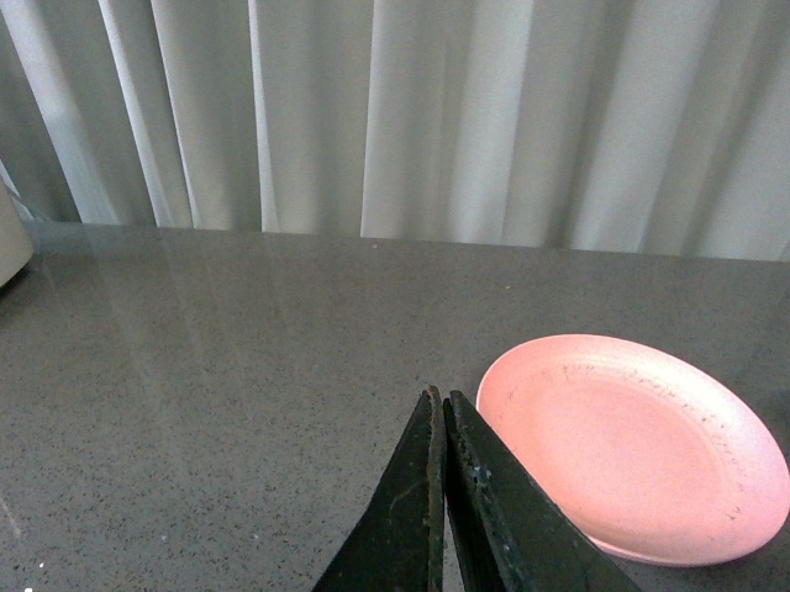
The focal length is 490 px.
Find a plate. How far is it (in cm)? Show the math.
Location: (654, 459)
Endpoints: (536, 340), (747, 551)
Size in pixels = √((747 − 536)² + (551 − 340)²) = 298 px
Actual size ≈ 22.2 cm
Depth = focal length × actual size / size in pixels = 490 × 22.2 / 298 = 36.5 cm
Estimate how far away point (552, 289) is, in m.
0.61
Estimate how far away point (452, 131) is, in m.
0.65
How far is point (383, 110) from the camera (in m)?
0.61
